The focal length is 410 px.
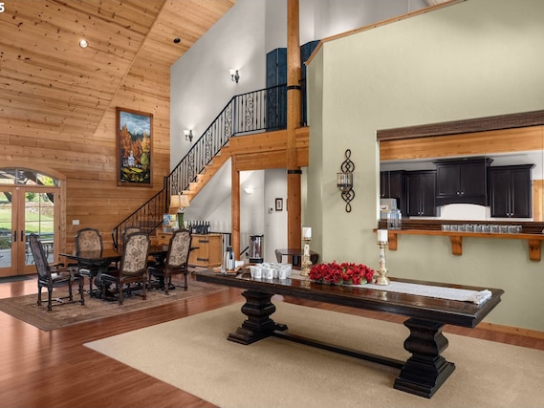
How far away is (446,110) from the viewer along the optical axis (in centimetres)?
519

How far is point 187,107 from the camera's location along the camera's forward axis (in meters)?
11.9

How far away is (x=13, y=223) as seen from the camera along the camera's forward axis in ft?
28.8

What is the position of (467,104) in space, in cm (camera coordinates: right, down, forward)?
(239, -121, 504)

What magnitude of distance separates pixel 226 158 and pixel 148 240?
360 centimetres

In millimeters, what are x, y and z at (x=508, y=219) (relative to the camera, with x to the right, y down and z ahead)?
(4016, 260, 7045)

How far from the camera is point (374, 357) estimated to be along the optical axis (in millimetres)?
3764

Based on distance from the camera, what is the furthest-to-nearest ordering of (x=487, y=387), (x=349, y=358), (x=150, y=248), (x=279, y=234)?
(x=279, y=234)
(x=150, y=248)
(x=349, y=358)
(x=487, y=387)

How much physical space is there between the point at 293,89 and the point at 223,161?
8.64ft

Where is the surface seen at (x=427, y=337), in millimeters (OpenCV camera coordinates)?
(1253, 1077, 3323)

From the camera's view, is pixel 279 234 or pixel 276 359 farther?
pixel 279 234

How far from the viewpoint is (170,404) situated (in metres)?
3.03

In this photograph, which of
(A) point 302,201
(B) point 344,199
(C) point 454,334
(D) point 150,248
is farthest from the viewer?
(A) point 302,201

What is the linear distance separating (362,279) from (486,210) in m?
4.55

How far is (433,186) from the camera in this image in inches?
313

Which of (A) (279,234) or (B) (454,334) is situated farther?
(A) (279,234)

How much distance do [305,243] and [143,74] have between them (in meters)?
8.88

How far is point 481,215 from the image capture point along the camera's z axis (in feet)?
24.2

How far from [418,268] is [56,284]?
196 inches

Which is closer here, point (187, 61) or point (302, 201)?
point (302, 201)

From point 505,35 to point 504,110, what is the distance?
2.86 ft

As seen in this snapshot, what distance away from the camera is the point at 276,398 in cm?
310

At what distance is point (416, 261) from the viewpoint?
5.47 m
